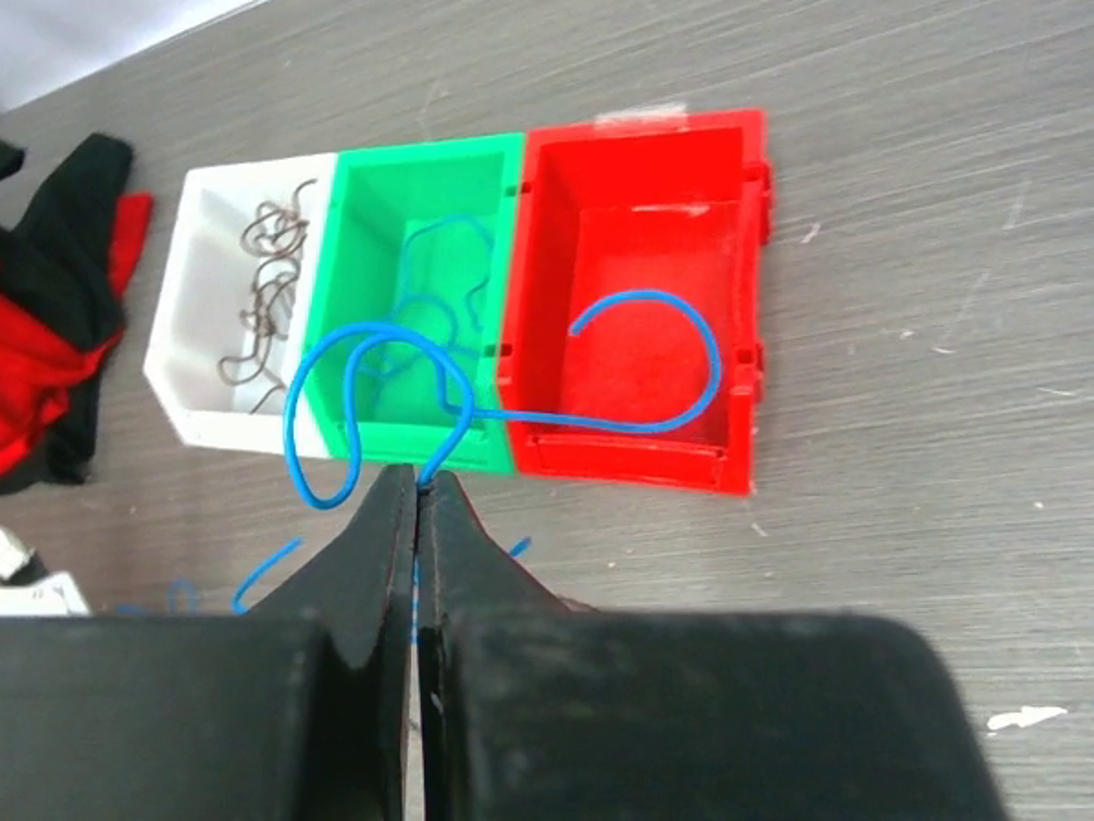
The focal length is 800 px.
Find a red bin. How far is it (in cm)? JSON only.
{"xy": [643, 215], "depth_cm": 46.7}
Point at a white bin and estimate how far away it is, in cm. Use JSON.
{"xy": [199, 335], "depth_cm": 53.8}
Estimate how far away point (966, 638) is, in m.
0.356
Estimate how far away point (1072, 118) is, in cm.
38.6
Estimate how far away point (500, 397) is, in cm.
40.3
